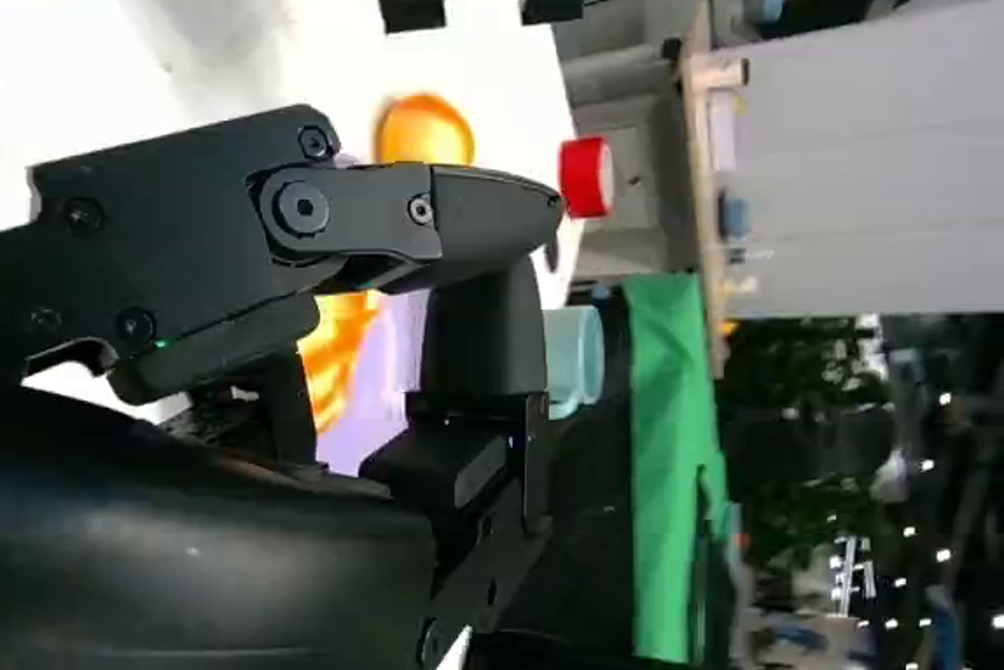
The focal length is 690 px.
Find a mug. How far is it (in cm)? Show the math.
Location: (579, 348)
Opposite edges: (572, 306), (578, 408)
Apparent size = √((578 - 572)² + (408 - 306)²) = 102 px
True size ≈ 8.1 cm
Depth = focal length × true size / apparent size = 690 × 8.1 / 102 = 54.8 cm
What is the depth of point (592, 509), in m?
1.018
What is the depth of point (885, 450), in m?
2.332
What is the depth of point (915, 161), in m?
2.119
